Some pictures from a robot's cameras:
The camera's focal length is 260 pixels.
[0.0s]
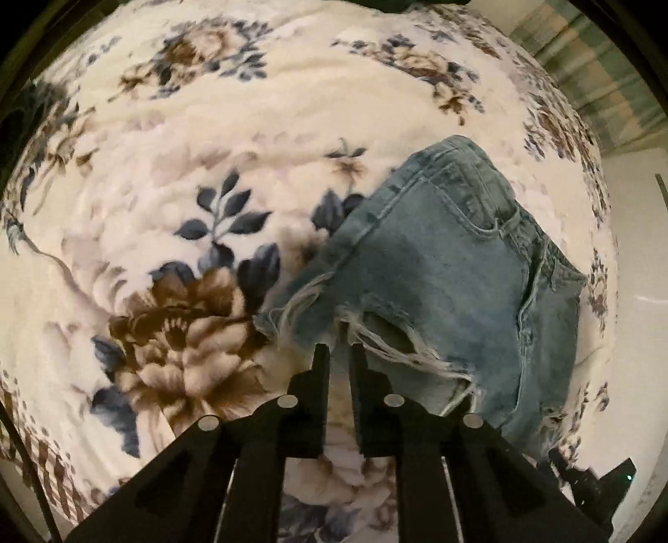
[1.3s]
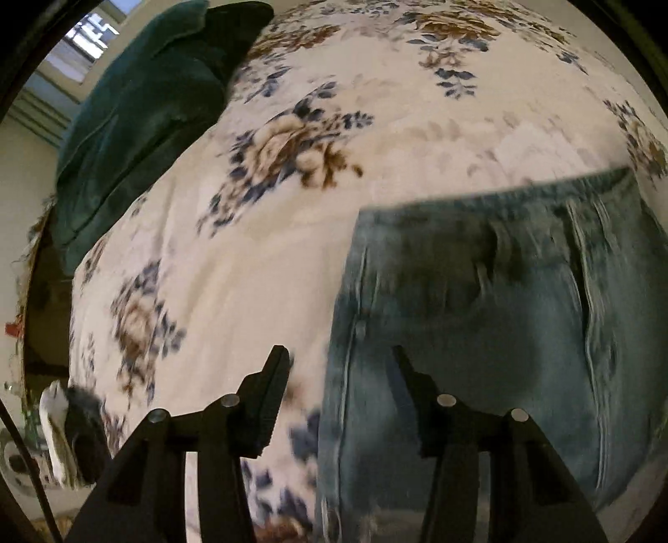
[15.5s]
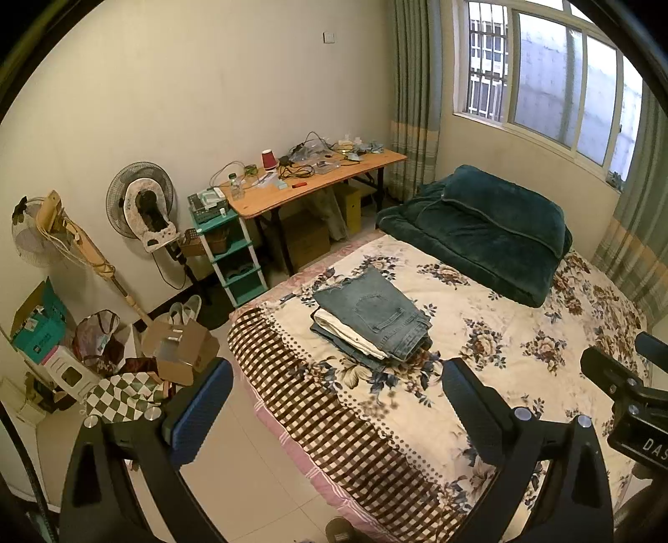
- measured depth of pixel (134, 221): 1002 millimeters
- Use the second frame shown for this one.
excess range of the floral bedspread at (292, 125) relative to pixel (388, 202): 80 millimeters
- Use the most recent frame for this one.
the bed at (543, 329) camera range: 797 millimeters
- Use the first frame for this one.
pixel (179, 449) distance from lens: 50 millimeters
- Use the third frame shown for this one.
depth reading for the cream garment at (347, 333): 754 millimeters
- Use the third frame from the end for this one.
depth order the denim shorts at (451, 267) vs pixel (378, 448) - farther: The denim shorts at (451, 267)
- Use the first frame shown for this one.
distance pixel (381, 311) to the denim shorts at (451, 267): 64 millimeters
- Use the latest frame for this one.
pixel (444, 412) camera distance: 654 millimeters
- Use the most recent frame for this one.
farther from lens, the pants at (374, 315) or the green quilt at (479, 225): The green quilt
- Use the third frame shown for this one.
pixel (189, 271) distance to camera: 1398 millimeters
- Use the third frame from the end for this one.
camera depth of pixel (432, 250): 165 millimeters
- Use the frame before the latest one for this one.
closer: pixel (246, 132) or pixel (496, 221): Pixel (496, 221)
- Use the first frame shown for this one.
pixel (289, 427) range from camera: 67 millimeters
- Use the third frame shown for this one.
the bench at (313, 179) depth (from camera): 1336 millimeters
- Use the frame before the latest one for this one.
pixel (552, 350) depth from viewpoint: 143 millimeters
